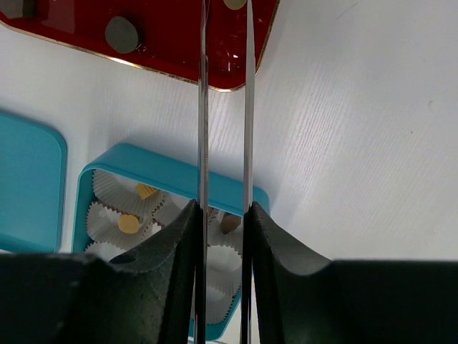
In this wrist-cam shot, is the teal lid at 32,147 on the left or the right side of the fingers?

Left.

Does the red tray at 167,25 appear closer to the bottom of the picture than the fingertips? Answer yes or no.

No.

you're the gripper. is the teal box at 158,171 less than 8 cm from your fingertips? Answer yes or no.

No.

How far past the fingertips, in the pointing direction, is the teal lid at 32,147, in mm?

Approximately 132 mm.

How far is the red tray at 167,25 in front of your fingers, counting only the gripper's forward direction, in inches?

Approximately 6.7 in.

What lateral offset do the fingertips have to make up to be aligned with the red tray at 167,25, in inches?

Left: 2.0 in.

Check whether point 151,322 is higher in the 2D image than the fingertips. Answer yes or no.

No.

